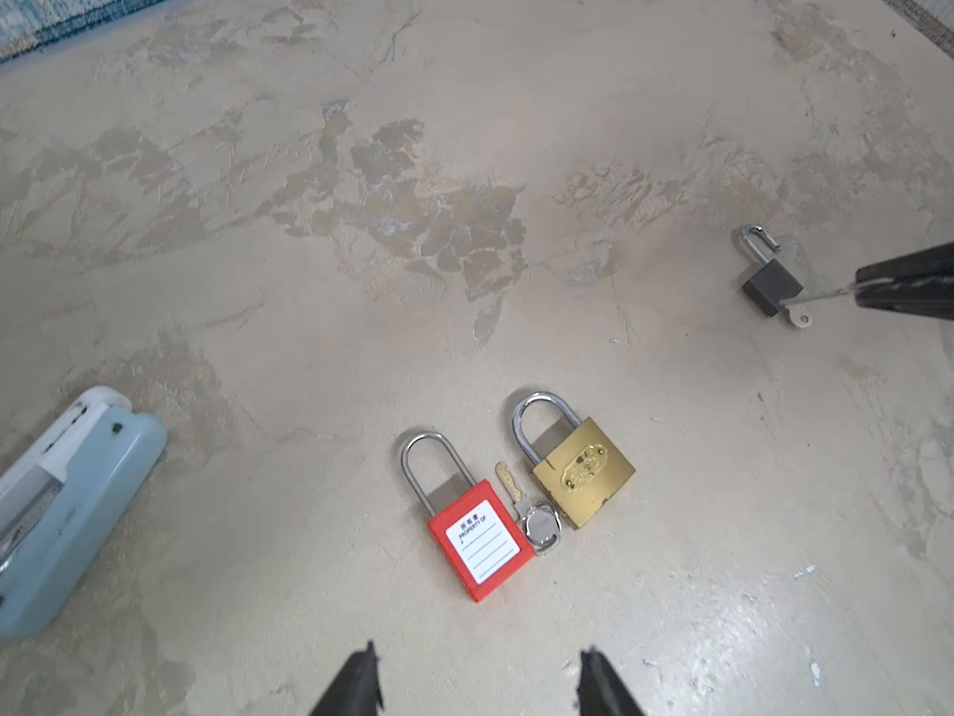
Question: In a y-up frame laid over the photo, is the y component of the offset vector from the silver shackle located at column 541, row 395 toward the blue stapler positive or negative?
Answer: negative

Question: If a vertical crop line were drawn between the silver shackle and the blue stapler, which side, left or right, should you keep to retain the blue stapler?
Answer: left

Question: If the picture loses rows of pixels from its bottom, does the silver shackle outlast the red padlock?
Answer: yes

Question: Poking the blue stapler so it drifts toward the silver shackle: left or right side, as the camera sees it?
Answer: left

